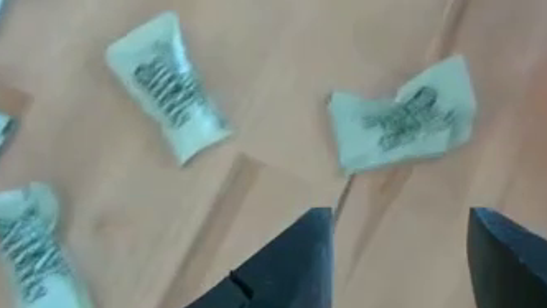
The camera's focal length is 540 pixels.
1. how far behind the surface at (364,193), depth-wise, is the surface at (10,25)? Report lengths in cm.
Approx. 5 centimeters
2. Guess how far the crumpled packet @ (401,124) is from the lens. Report lengths in cm.
Approx. 20 centimeters
3. For this image, determine the depth of the surface at (448,99). Report lengths in cm.
Approx. 19 centimeters
4. Range to the surface at (444,188)? Report lengths in cm.
Approx. 20 centimeters
5. What distance separates the surface at (425,292) from the camera? Report lengths in cm.
Approx. 19 centimeters
